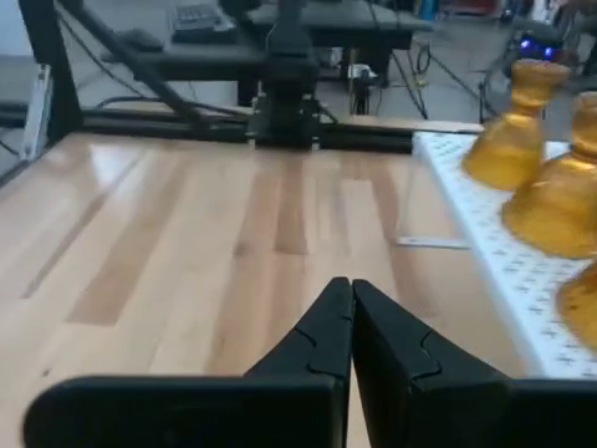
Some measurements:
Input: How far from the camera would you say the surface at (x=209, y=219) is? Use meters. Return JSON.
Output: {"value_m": 0.501}
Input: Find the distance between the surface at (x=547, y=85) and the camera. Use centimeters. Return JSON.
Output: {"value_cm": 29.1}
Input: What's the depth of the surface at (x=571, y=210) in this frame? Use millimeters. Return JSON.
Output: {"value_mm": 244}
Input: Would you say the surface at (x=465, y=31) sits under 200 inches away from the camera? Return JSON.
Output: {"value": true}
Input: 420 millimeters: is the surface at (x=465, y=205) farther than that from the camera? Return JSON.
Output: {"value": false}
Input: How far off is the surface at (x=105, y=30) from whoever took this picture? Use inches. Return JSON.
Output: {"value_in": 23.9}
